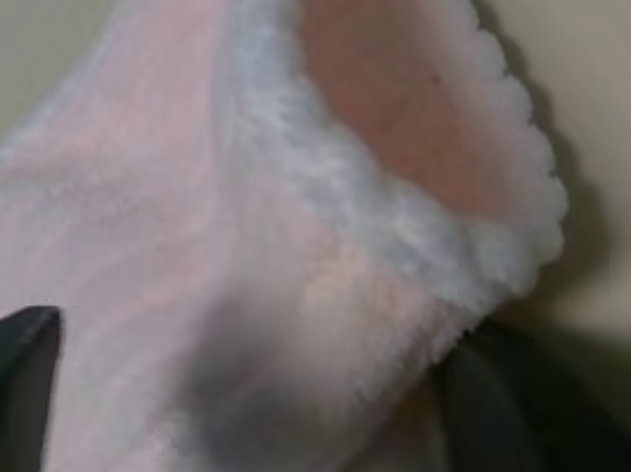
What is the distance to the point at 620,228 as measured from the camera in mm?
121

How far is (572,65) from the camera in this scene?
0.133m

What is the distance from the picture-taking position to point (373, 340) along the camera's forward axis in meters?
0.124

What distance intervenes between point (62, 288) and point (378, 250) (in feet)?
0.285

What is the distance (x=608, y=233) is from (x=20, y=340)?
73 millimetres

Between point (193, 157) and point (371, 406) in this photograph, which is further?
point (193, 157)

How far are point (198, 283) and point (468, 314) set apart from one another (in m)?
0.050

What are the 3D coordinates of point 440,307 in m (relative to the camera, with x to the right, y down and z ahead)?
(0.015, 0.009, 0.119)

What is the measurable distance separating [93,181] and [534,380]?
10.6 cm

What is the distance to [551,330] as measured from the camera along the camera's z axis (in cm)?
12.1

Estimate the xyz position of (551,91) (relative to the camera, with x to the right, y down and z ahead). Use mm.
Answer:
(31, -19, 132)

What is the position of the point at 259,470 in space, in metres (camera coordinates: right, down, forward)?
(-0.008, 0.035, 0.136)

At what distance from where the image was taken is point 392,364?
123 mm

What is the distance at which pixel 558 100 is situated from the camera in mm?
132

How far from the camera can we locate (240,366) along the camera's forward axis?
139mm

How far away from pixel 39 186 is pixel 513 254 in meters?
0.112

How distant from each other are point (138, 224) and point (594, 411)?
9.4 centimetres

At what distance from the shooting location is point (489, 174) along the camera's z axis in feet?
0.413

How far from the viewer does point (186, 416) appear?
0.143 meters

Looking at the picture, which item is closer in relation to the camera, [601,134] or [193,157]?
[601,134]
